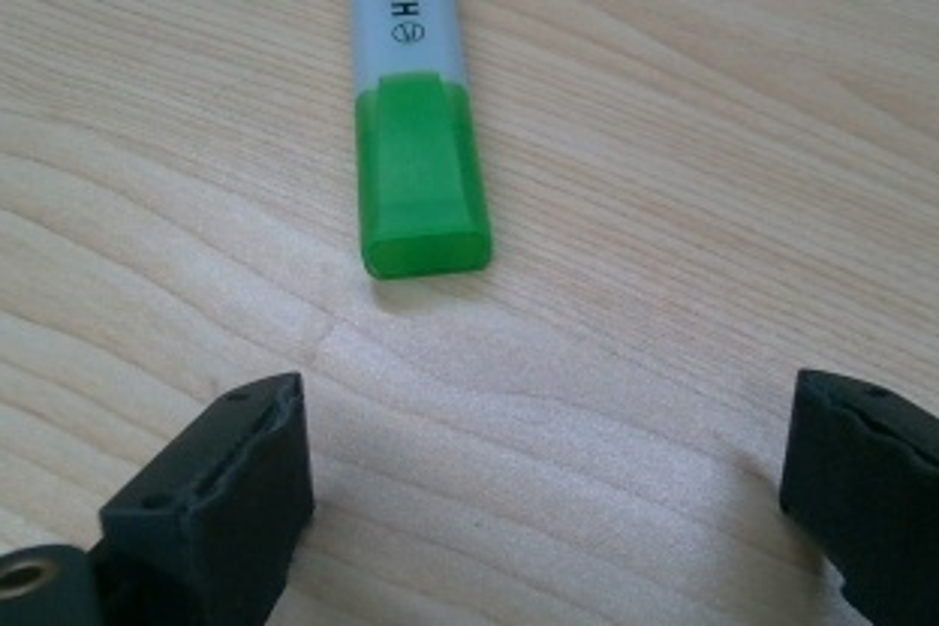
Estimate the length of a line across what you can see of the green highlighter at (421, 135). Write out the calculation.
True size ~ 2.3 cm
Edges: (359, 141), (473, 131)
Size in pixels = sqrt((473 - 359)**2 + (141 - 131)**2) = 114 px
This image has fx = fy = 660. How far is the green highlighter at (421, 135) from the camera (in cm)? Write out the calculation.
Distance from the camera = focal length * true size / size in pixels = 660 * 2.3 / 114 = 13.3 cm
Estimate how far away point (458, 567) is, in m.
0.103
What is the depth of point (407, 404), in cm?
11.6
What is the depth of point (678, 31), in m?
0.166
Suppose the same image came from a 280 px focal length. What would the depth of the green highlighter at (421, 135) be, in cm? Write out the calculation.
Distance from the camera = focal length * true size / size in pixels = 280 * 2.3 / 114 = 5.6 cm
